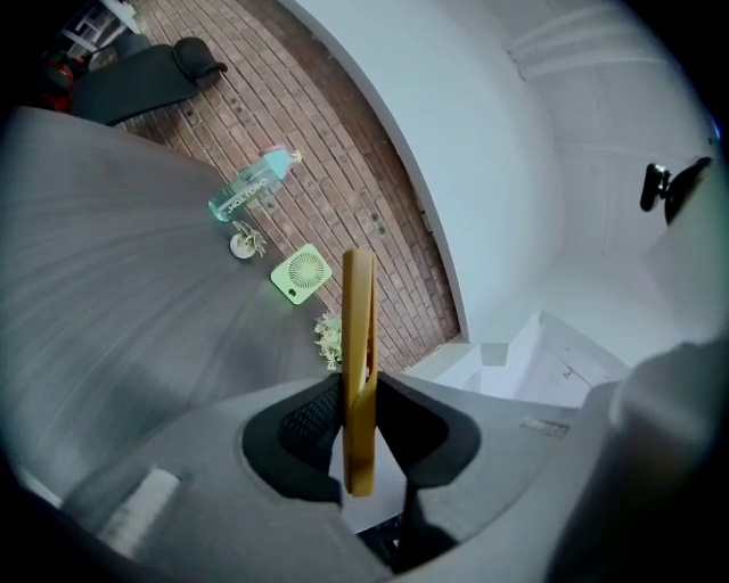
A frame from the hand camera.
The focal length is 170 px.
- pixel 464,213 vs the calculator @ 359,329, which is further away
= pixel 464,213
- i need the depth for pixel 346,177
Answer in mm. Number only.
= 658
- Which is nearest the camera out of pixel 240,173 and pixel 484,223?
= pixel 240,173
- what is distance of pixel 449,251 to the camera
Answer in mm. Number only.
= 795
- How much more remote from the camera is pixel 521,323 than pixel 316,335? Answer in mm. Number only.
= 493
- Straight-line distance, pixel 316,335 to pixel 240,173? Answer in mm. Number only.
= 513
